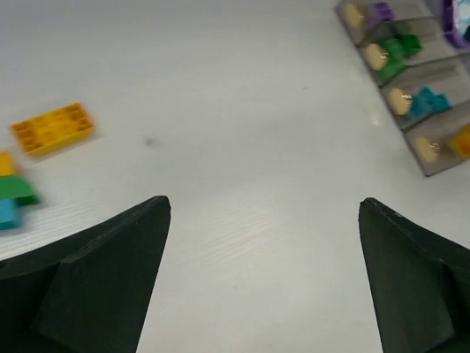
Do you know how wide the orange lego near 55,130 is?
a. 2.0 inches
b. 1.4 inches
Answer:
b. 1.4 inches
